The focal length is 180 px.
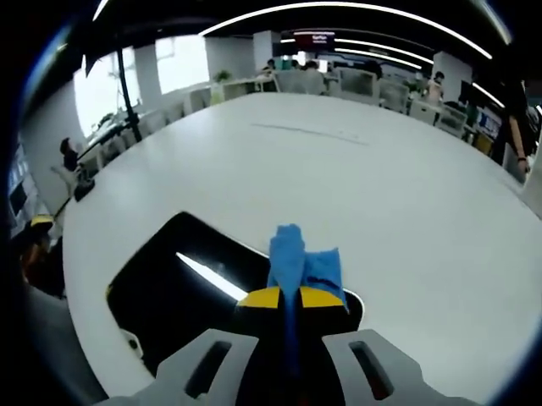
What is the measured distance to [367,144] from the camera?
344mm

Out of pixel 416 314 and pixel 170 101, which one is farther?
pixel 170 101

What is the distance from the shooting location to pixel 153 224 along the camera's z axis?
7.74 inches

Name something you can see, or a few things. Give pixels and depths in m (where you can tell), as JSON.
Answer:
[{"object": "cloth", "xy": [302, 263], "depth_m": 0.116}, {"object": "person", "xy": [65, 156]}, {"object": "mirror", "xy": [174, 288]}, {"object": "tripod", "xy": [125, 85]}]

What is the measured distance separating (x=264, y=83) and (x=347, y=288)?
4.215m

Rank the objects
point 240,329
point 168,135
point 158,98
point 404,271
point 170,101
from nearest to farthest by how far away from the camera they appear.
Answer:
point 240,329, point 404,271, point 168,135, point 158,98, point 170,101

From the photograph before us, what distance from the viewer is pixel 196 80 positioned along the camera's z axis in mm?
3861

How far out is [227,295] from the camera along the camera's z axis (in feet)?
0.427

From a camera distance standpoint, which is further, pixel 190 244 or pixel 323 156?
pixel 323 156

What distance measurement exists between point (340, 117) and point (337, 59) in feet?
17.068

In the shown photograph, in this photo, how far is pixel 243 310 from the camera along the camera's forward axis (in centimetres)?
7.6

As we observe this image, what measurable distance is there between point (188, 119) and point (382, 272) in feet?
2.647

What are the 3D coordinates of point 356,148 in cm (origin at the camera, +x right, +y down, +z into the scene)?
(15.3, -11.9, 32.5)

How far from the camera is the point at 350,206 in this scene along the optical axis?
20.7cm

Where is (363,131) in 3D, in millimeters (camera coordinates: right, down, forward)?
(217, -200, 406)

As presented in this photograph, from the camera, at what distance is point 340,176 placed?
254 mm

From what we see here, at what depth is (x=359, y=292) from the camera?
13.1 centimetres

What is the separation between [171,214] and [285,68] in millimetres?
3917
